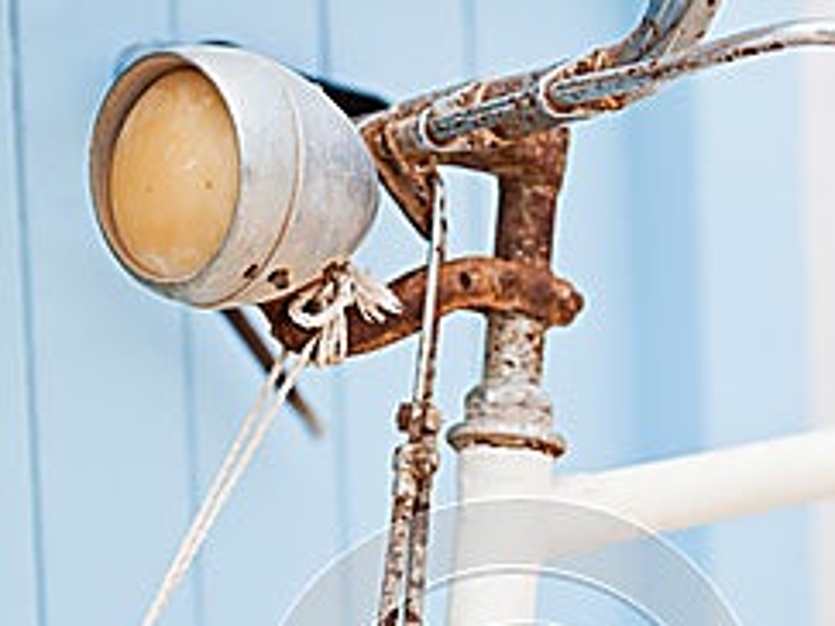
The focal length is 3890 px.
How far from the lamp lens at [173, 177] is the bicycle lamp at [228, 177]?
1. 1 cm 2. 3 cm 3. 6 cm
2
The lamp lens is how far from the camera?
1. 137 cm 2. 222 cm
1
Camera-wise, the bicycle lamp or the point at [70, 77], which is closer?
1. the point at [70, 77] 2. the bicycle lamp
2
